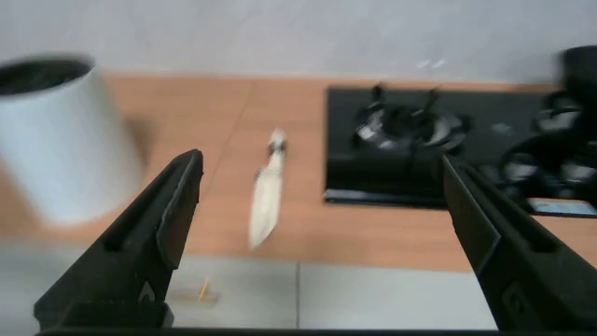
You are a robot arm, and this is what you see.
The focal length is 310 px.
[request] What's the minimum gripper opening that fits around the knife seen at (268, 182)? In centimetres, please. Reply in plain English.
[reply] The knife seen at (268, 182) has a width of 3.9 cm.
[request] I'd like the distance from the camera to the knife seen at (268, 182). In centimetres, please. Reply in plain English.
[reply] Along the camera's viewing axis, the knife seen at (268, 182) is 46.2 cm out.
